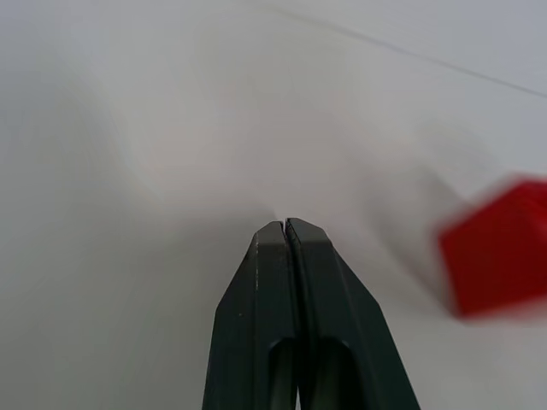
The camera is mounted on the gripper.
Estimate the camera's range to the surface at column 253, row 191. I need it in mm.
124 mm
Could you estimate how far the surface at column 224, row 310 is from the camera, in mm?
61 mm
From this vantage point, how far off is the surface at column 365, row 298, in mm?
63 mm
How far is the surface at column 163, row 201 from where the picture was taken, in mm?
115 mm
Estimate how far from the lens the surface at column 318, row 267 is. I need it in mm.
67 mm
How far does the camera sit from the surface at column 252, row 196, in mm?
123 mm
Please tell me the depth of the surface at column 468, row 304 as seen from the camera. I need it in mm.
117 mm
Checking: how far is the surface at column 468, row 304 from the surface at column 224, row 310, in mm?
98 mm
